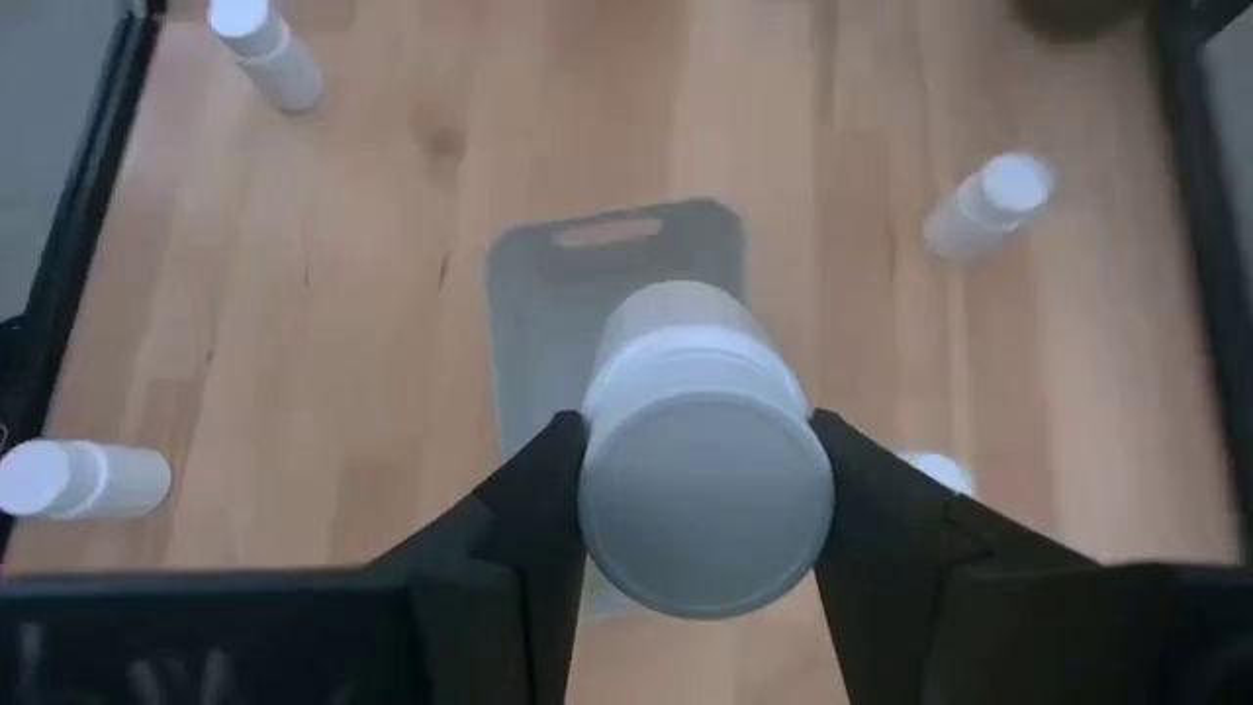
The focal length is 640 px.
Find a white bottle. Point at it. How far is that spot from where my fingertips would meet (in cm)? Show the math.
Where the fingertips would meet: at (687, 458), depth ≈ 10.9 cm
White bottle: at (999, 202), depth ≈ 34.7 cm
Ahead = object depth − fingertip depth = 34.7 − 10.9 = 23.8 cm
Right of the fingertips ≈ 19.5 cm
Down from the fingertips ≈ -9.9 cm
Straight-line distance = √(ahead² + right² + down²) = √(23.8² + 19.5² + (-9.9)²) = 32.3 cm
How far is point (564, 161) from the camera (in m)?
0.430
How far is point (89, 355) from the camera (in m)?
0.398
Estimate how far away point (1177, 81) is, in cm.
43.4
